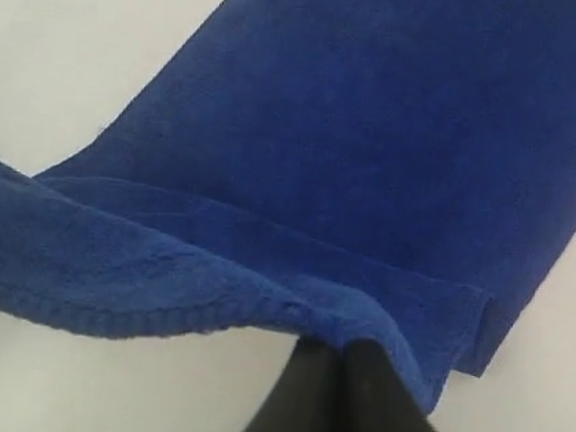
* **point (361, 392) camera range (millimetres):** 94
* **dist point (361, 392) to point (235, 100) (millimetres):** 387
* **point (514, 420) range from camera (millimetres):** 369
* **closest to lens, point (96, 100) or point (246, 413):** point (246, 413)
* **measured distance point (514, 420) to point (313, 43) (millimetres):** 275
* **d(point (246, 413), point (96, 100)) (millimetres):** 242
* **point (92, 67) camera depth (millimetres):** 498
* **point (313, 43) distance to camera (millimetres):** 467
